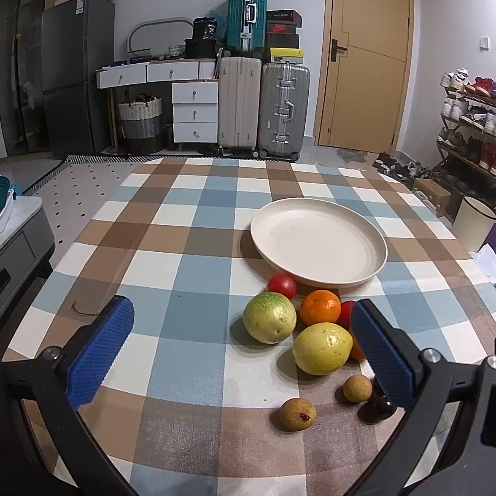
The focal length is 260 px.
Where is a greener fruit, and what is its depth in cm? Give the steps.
Location: (270, 317)
Opposite edges: (246, 330), (293, 305)
Size in the image = √((293 - 246)² + (330 - 305)²) = 53 px
Physical size ≈ 4.6 cm
Distance from the camera = focal length · physical size / size in the image = 260 · 4.6 / 53 = 22.6 cm
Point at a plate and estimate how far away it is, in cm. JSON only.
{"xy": [324, 243], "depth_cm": 36.6}
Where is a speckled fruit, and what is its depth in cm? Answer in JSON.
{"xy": [296, 413], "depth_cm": 15.1}
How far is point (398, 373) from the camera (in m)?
0.065
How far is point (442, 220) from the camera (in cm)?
130.5
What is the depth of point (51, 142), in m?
1.825
